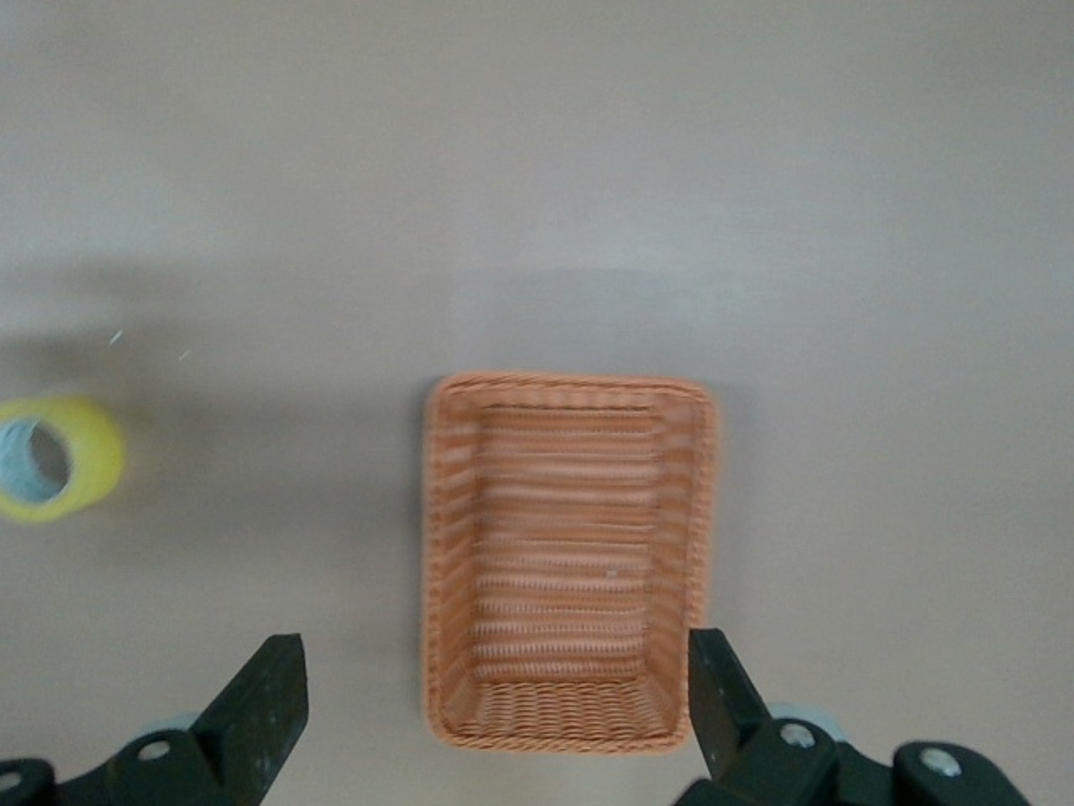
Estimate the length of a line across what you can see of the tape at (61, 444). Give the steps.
Real size: about 10.6 cm
Edges: (62, 398), (62, 516)
Size in pixels = 516 - 398 = 118 px
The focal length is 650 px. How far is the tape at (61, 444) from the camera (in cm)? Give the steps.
Depth = focal length * real size / size in pixels = 650 * 10.6 / 118 = 58.4 cm
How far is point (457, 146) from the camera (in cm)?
57.7
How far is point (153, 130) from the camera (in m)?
0.580
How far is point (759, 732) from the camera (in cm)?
10.9
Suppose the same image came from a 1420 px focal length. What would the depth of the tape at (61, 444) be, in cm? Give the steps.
Depth = focal length * real size / size in pixels = 1420 * 10.6 / 118 = 127.6 cm
